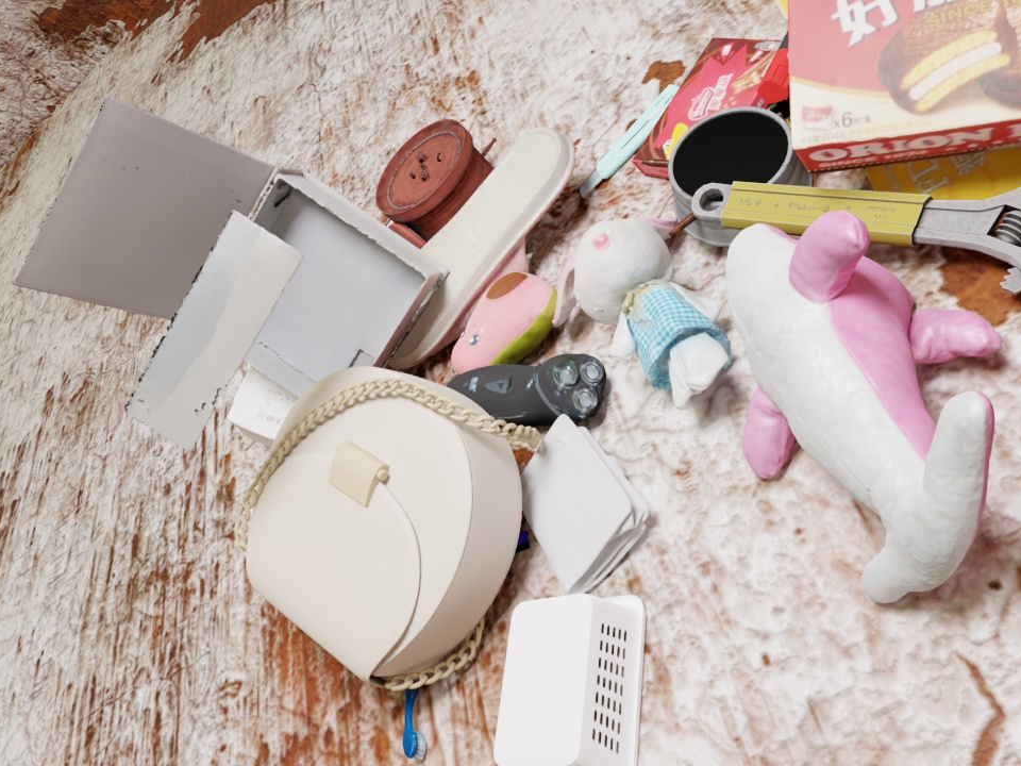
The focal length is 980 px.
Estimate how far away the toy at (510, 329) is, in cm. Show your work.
Edge pixels: (526, 273), (462, 373)
Real size parallel to the image plane ≈ 10.0 cm
Size in the image = √((526 - 462)² + (373 - 273)²) = 119 px
Depth = focal length · real size / size in the image = 980 · 10.0 / 119 = 82.4 cm
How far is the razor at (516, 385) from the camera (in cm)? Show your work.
Edge pixels: (446, 384), (606, 374)
Real size parallel to the image plane ≈ 12.4 cm
Size in the image = √((606 - 446)² + (384 - 374)²) = 160 px
Depth = focal length · real size / size in the image = 980 · 12.4 / 160 = 76.0 cm
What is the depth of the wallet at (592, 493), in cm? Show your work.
Edge pixels: (534, 452), (616, 567)
Real size parallel to the image plane ≈ 10.0 cm
Size in the image = √((616 - 534)² + (567 - 452)²) = 141 px
Depth = focal length · real size / size in the image = 980 · 10.0 / 141 = 69.5 cm
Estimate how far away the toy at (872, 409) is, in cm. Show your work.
Edge pixels: (862, 221), (865, 592)
Real size parallel to the image plane ≈ 21.1 cm
Size in the image = √((865 - 862)² + (592 - 221)²) = 371 px
Depth = focal length · real size / size in the image = 980 · 21.1 / 371 = 55.7 cm
